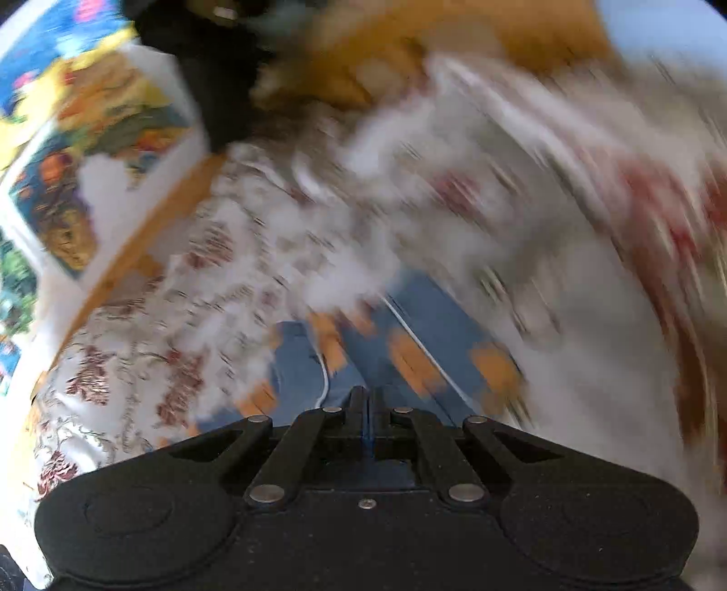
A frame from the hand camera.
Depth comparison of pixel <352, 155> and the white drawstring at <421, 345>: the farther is pixel <352, 155>.
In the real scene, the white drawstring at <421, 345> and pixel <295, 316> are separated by 16.7 cm, point to point.
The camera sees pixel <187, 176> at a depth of 70.0 cm.
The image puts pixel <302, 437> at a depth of 7.7 cm.
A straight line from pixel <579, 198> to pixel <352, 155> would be 25.8 cm long.
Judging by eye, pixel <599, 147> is 10.8 cm from the camera.
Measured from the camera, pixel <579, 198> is 10.6 cm away.
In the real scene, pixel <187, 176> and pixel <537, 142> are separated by 81.8 cm, point to point.
